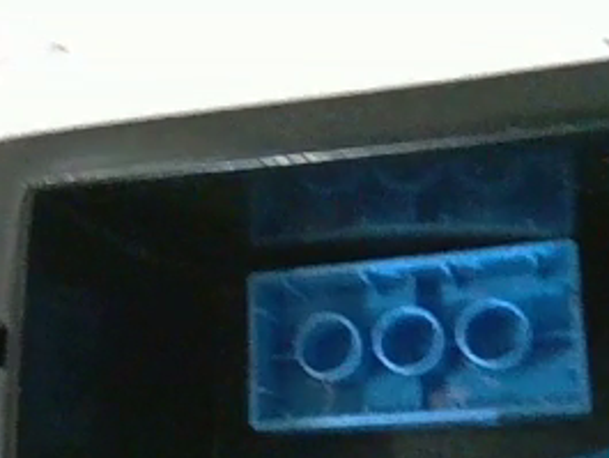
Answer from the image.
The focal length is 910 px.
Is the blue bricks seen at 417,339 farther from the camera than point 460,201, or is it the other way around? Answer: blue bricks seen at 417,339
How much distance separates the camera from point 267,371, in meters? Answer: 0.179
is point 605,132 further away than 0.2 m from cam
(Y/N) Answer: N
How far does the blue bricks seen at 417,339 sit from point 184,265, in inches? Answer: 2.0
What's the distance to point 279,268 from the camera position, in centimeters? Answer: 18.9
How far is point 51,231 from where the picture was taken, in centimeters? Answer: 14.7
